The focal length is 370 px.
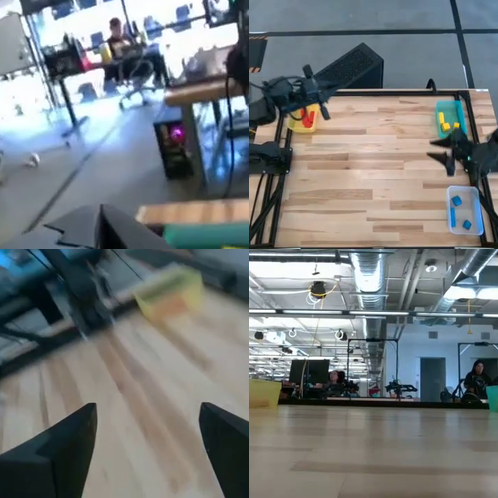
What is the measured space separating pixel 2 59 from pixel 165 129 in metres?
2.981

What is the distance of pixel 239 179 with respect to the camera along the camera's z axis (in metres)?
2.447

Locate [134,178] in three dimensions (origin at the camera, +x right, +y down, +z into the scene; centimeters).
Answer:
(7.4, 44.7, 303.5)

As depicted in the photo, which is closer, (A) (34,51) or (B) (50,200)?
(B) (50,200)

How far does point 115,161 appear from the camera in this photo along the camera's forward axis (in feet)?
11.408

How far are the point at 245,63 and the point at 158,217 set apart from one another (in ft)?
1.333

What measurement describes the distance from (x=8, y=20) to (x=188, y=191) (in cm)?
336.7

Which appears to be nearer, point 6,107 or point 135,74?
point 135,74

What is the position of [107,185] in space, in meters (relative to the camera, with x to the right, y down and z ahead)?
(-0.147, 0.509, 3.046)

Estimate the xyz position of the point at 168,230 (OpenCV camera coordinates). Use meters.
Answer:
(0.086, 0.214, 0.746)

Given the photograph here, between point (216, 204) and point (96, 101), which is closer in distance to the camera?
point (216, 204)

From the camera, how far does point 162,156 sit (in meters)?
2.792

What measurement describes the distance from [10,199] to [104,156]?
40.33 inches

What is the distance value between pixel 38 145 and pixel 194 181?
2.287 metres

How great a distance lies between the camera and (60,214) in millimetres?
2772

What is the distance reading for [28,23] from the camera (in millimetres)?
4890

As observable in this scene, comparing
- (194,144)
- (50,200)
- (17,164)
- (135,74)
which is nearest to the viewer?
(194,144)

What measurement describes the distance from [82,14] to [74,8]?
4.93 inches

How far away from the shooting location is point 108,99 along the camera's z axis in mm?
4976

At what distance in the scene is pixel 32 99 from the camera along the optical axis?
498.7 centimetres

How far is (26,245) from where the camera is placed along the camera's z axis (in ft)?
0.237

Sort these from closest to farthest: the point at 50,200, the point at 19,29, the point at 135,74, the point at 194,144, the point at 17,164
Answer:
the point at 194,144 < the point at 50,200 < the point at 17,164 < the point at 135,74 < the point at 19,29

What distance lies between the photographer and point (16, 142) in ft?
15.641
